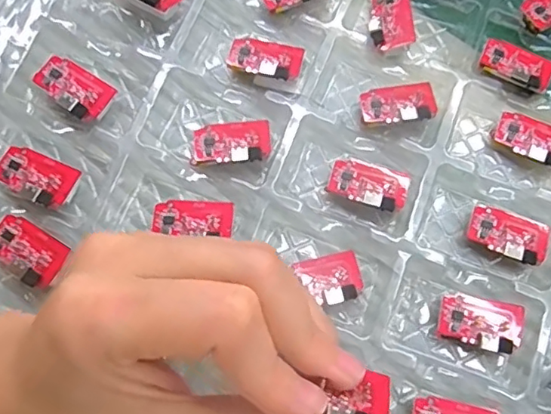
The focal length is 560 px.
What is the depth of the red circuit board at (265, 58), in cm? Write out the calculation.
Edge pixels: (228, 51), (301, 66)
Real size ≈ 3.7 cm
Size in the image = sqrt((301 - 228)^2 + (66 - 51)^2) = 75 px
Depth = focal length * real size / size in the image = 560 * 3.7 / 75 = 27.6 cm
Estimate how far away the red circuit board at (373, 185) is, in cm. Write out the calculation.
Edge pixels: (330, 173), (407, 196)
Real size ≈ 3.7 cm
Size in the image = sqrt((407 - 330)^2 + (196 - 173)^2) = 80 px
Depth = focal length * real size / size in the image = 560 * 3.7 / 80 = 25.9 cm
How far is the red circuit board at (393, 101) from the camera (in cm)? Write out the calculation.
Edge pixels: (360, 109), (435, 99)
Real size ≈ 3.7 cm
Size in the image = sqrt((435 - 360)^2 + (109 - 99)^2) = 76 px
Depth = focal length * real size / size in the image = 560 * 3.7 / 76 = 27.3 cm
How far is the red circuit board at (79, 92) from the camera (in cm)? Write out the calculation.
Edge pixels: (41, 67), (105, 109)
Real size ≈ 3.7 cm
Size in the image = sqrt((105 - 41)^2 + (109 - 67)^2) = 77 px
Depth = focal length * real size / size in the image = 560 * 3.7 / 77 = 26.9 cm
